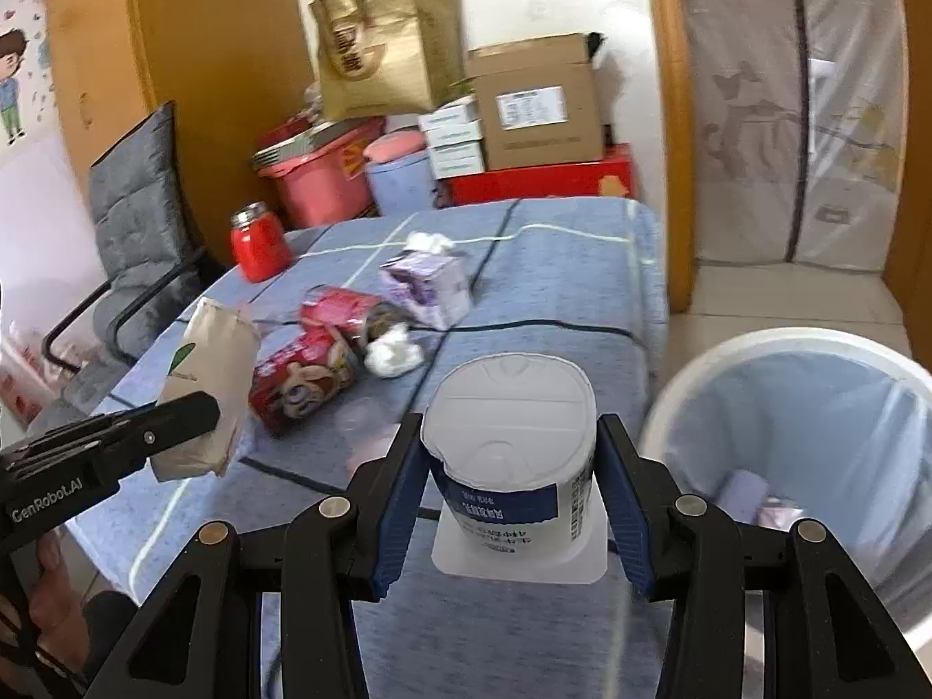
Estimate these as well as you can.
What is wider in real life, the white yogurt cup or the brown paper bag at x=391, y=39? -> brown paper bag
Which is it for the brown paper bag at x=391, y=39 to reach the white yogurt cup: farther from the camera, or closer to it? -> closer
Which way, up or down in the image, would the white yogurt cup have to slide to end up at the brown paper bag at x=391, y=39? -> up
